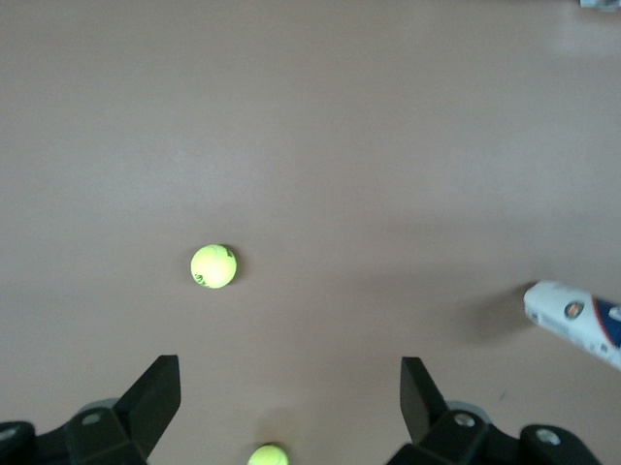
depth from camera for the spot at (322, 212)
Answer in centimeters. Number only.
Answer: 61.3
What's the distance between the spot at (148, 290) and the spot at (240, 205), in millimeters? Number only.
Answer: 208
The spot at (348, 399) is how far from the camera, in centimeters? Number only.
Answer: 64.9
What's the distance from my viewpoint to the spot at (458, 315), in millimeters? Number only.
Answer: 637
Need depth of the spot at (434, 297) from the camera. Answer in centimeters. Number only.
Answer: 63.3
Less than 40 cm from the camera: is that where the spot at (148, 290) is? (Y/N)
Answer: N.
